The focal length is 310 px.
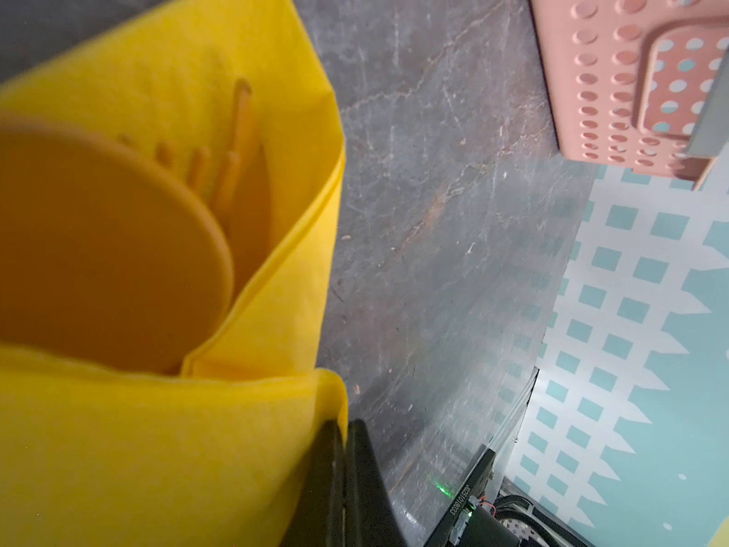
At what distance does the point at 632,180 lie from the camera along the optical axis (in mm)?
453

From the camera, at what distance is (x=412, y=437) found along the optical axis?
206 mm

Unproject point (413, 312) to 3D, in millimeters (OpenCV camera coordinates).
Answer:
(23, 18, 153)

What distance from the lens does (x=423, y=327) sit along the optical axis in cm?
16.7

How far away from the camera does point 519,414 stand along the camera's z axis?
58.0 centimetres

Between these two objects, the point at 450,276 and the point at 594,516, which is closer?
the point at 450,276

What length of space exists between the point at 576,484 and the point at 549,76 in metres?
0.694

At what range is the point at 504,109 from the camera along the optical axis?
159 millimetres

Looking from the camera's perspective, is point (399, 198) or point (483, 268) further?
point (483, 268)

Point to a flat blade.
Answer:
(243, 108)

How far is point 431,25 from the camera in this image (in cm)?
10.1

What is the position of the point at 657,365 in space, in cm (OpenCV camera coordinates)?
(42.5, 12.5, 48.3)

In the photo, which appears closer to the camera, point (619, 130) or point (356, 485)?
point (356, 485)

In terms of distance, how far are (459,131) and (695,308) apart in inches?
20.25

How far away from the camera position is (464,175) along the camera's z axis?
15.0 cm

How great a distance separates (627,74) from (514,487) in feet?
2.542

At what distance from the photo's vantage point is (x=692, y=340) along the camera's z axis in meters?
0.452

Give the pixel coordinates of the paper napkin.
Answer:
[89, 450]

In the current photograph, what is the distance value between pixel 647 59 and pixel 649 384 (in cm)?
52.2
